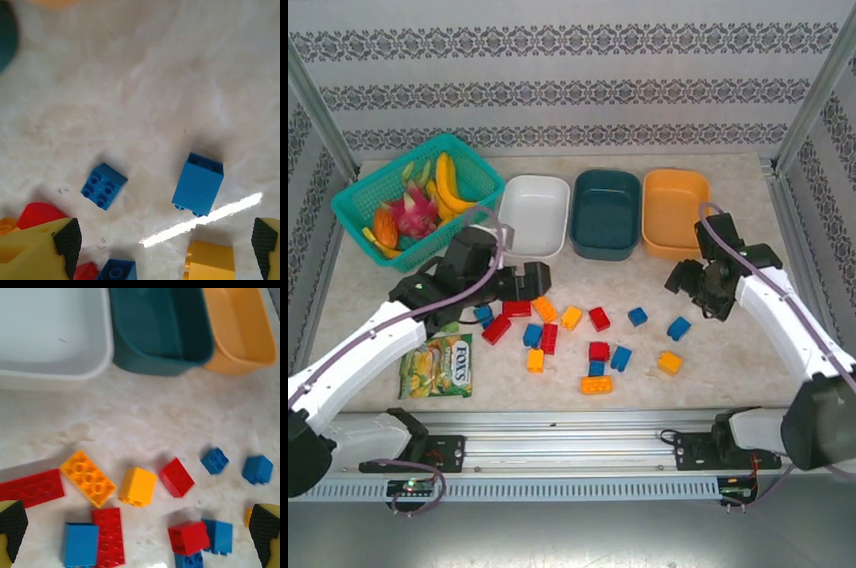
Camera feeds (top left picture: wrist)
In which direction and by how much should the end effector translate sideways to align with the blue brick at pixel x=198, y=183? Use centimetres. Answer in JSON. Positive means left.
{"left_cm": -2.5}

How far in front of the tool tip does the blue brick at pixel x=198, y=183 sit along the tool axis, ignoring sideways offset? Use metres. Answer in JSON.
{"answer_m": 0.080}

